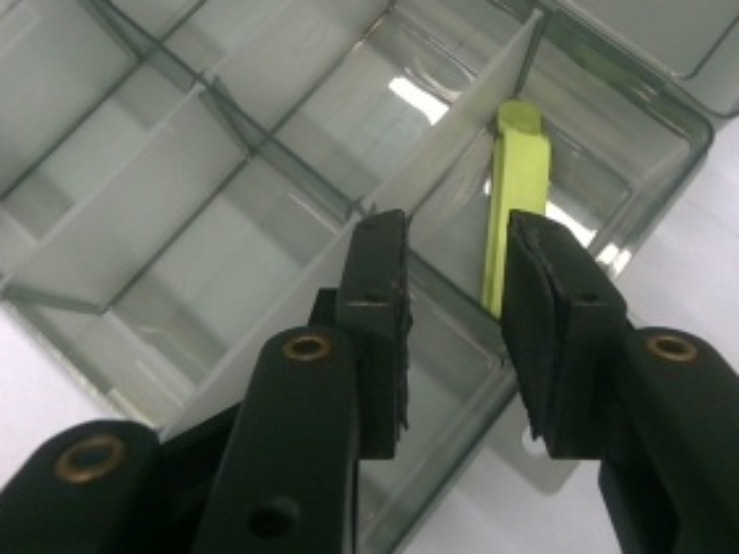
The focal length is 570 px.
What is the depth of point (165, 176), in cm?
14.1
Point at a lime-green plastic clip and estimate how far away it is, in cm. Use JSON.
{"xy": [520, 147], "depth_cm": 15.3}
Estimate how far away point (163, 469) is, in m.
0.059
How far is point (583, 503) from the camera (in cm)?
14.7
